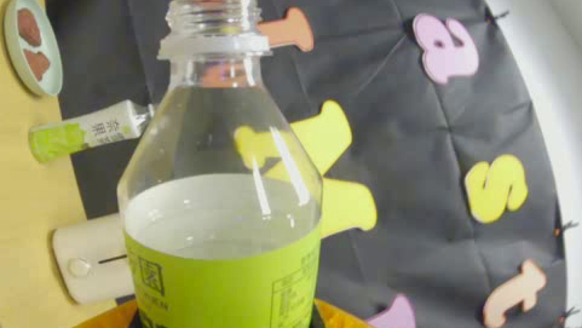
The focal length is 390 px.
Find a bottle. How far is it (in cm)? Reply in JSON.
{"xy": [219, 182], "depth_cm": 9.7}
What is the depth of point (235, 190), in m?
0.097
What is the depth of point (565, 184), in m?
0.958
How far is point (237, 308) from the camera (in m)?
0.096
